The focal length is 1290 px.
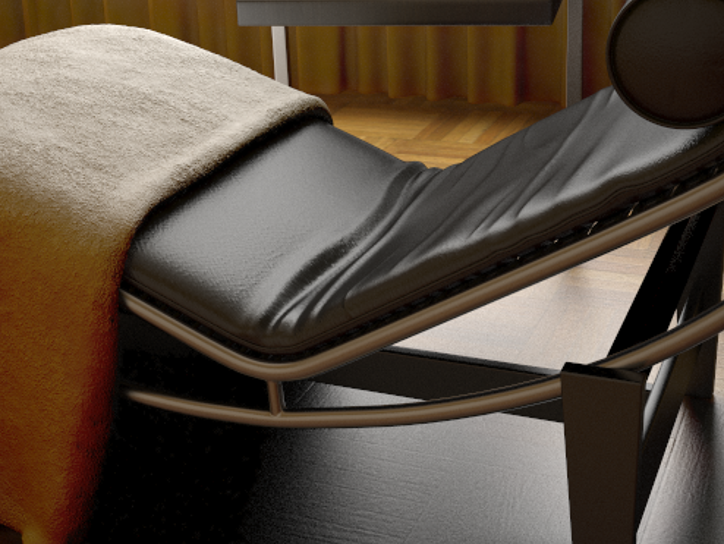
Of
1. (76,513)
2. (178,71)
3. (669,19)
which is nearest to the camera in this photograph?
(669,19)

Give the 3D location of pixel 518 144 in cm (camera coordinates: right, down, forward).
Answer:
(20, -16, 168)

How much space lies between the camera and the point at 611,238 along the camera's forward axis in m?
1.19

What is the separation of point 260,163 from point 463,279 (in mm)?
506

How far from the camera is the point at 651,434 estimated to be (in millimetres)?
1470

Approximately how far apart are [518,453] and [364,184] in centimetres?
41

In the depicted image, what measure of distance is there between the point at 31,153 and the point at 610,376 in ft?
2.35

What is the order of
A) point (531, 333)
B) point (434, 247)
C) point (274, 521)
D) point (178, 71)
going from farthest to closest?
point (531, 333)
point (178, 71)
point (274, 521)
point (434, 247)

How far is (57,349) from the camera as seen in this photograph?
1441 millimetres

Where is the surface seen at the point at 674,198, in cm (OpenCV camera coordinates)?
(27, -7, 116)

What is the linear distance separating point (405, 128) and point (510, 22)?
1.15m

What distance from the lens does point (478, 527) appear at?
1.60 metres

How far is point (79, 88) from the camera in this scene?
168 cm

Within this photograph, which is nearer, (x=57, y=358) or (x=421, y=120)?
(x=57, y=358)

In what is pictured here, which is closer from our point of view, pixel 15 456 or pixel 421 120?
pixel 15 456

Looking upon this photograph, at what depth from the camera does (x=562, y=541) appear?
157 cm

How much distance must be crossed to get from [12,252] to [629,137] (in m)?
0.68

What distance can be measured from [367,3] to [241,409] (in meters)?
0.81

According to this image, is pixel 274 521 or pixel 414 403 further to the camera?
pixel 274 521

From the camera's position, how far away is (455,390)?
5.43ft

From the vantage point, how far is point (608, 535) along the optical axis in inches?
50.4

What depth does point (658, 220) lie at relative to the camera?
45.8 inches

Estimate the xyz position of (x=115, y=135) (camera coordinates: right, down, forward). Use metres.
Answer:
(-0.31, -0.17, 1.59)
